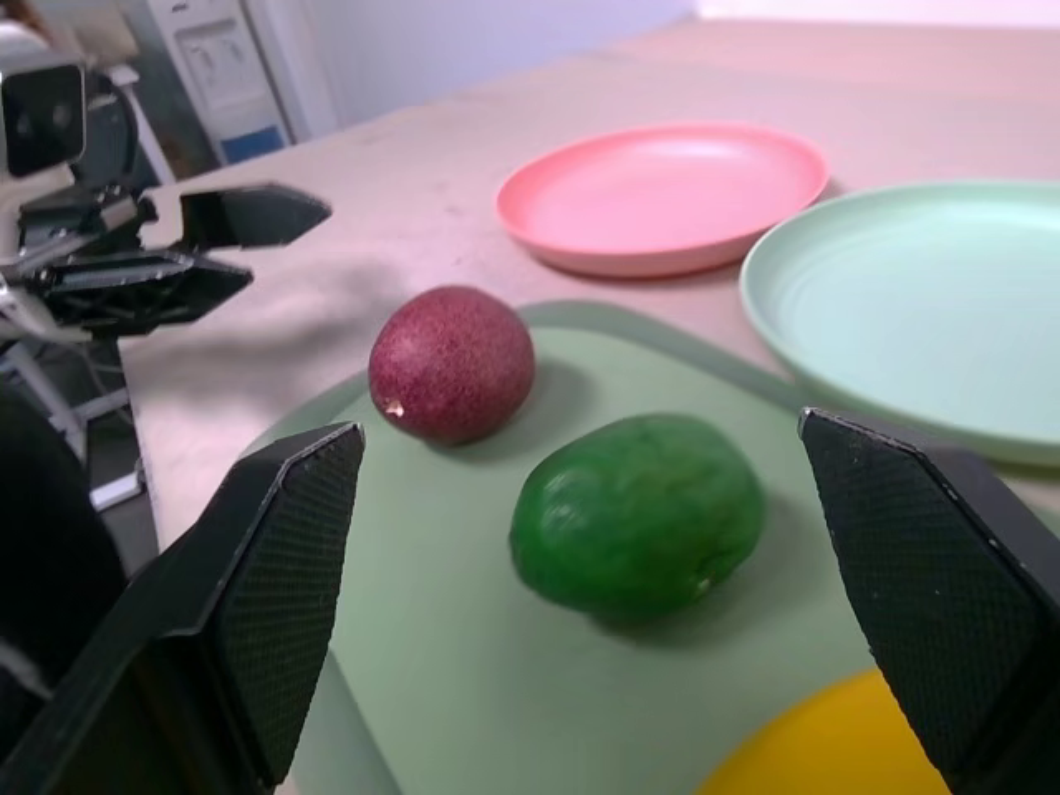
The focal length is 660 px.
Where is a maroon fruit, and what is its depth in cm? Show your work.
Pixel: (451, 365)
Edge pixels: (417, 436), (487, 296)
Span in pixels = sqrt((487 - 417)^2 + (436 - 296)^2) = 157 px
Physical span: about 5.9 cm
Depth = focal length * physical span / span in pixels = 660 * 5.9 / 157 = 24.8 cm
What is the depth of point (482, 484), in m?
0.249
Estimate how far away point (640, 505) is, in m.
0.160
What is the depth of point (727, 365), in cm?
26.6
